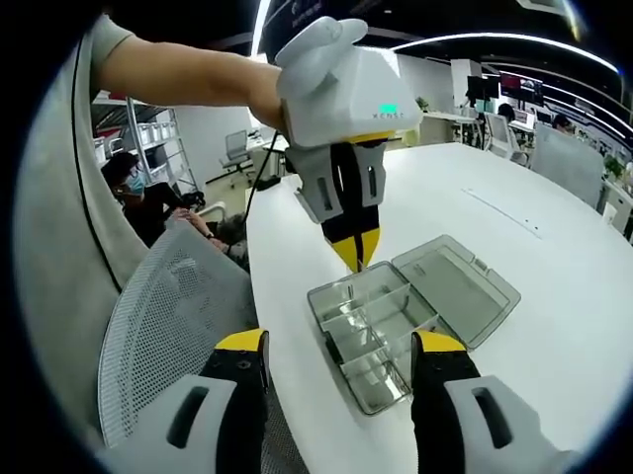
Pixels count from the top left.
Which is the far one, the surface at (299, 78) or the surface at (239, 201)? Answer in a sentence.
Answer:
The surface at (239, 201) is the more distant one.
How much extra depth does the surface at (480, 240) have over the surface at (462, 362)? Tell me briefly.
Answer:
26.8 centimeters behind.
distance from camera to the surface at (211, 163)? Tell me briefly.
Answer:
360.1 centimeters or so.
Estimate depth: the surface at (253, 132). Answer in a sentence.
Answer:
It's 322.2 centimeters away.
At what distance from the camera does the surface at (454, 292) appear? Answer in a sentence.
Answer:
I'd estimate 22.9 centimeters.
What's the 3D distance the surface at (454, 292) to the surface at (480, 240)? Answer in a sentence.
Answer:
That's roughly 17.9 centimeters.
